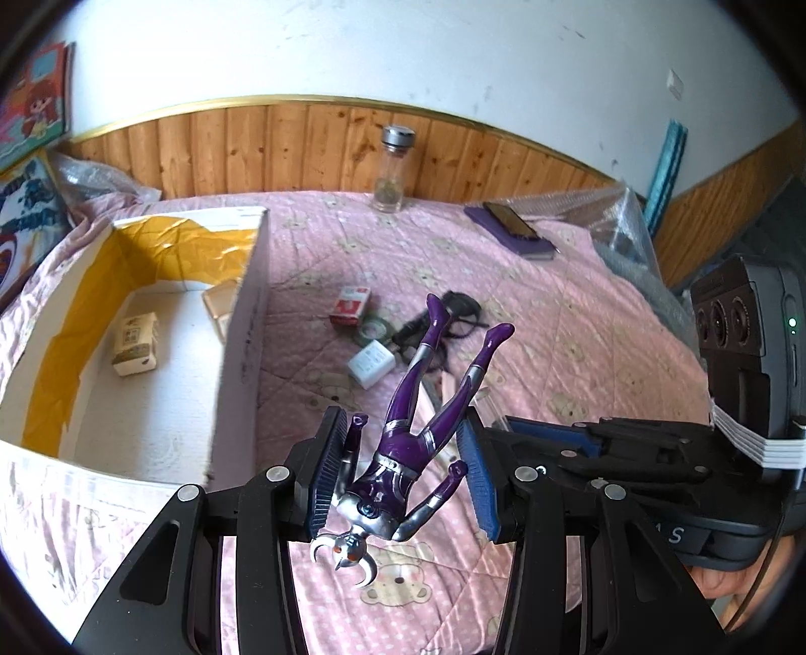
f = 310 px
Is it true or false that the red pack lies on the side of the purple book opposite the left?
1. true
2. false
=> 2. false
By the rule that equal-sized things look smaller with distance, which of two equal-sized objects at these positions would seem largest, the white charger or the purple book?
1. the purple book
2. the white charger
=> 2. the white charger
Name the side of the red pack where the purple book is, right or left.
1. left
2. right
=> 2. right
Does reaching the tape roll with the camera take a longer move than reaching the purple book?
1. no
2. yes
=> 1. no
